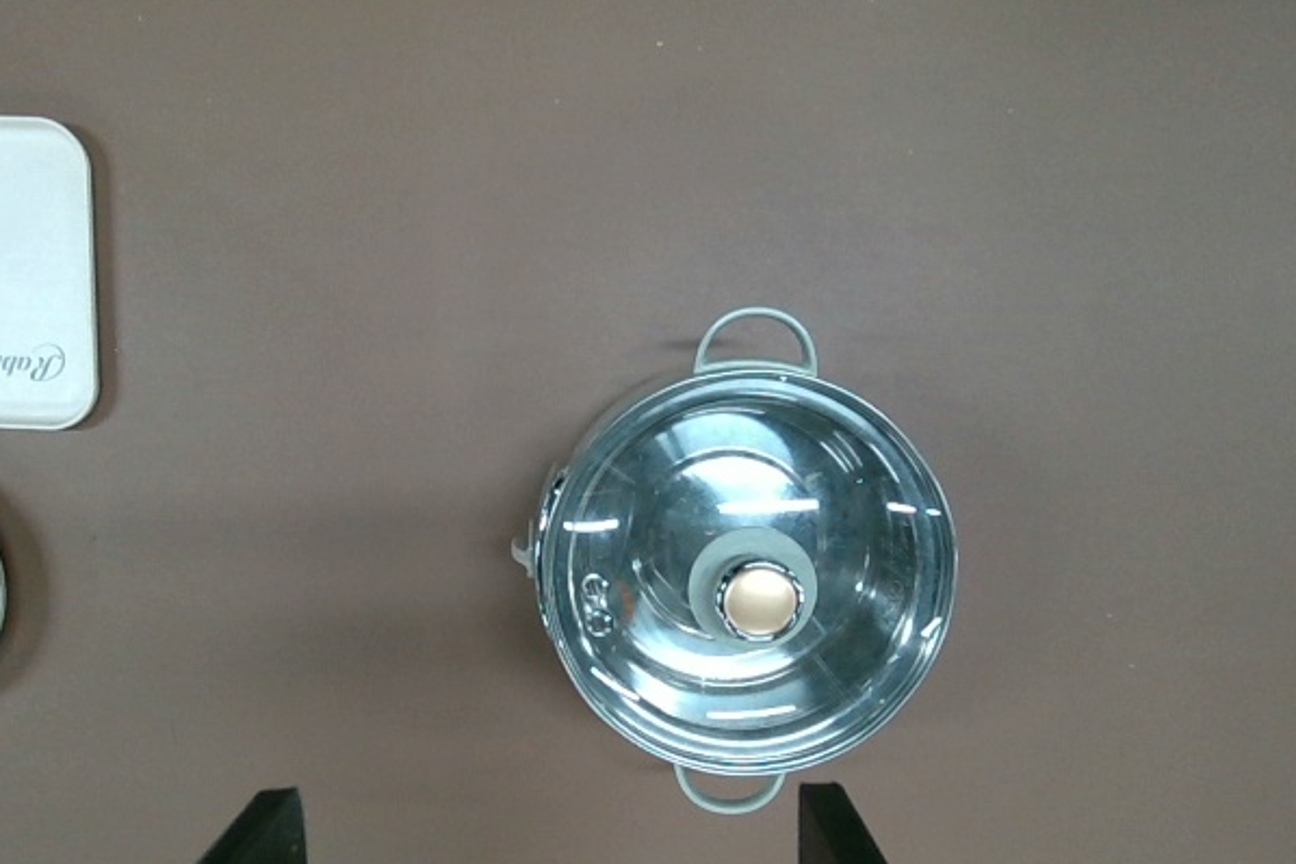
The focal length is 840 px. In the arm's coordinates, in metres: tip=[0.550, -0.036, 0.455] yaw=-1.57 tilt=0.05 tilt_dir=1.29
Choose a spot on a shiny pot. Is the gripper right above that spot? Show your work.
Shiny pot: at (735, 555)
Going straight down, the gripper lands at: (614, 528)
Offset right in the picture ≈ 0.067 m
Offset up in the picture ≈ -0.002 m
Picture right, in the arm's axes = (cos(yaw), sin(yaw)) = (cos(-1.57), sin(-1.57)) = (0.001, -1.000)
Picture up, in the arm's axes = (-sin(yaw), cos(yaw)) = (1.000, 0.001)
Move = offset right × picture right + offset up × picture up = 0.067 × (0.001, -1.000) + (-0.002) × (1.000, 0.001) = (-0.002, -0.067) m
New position = tip + move = (0.550, -0.036) + (-0.002, -0.067) = (0.548, -0.103) m
Length of the move = √((-0.002)² + (-0.067)²) = 0.067 m
Lined up (within 0.02 m)? 0.067 ≥ 0.02, so no
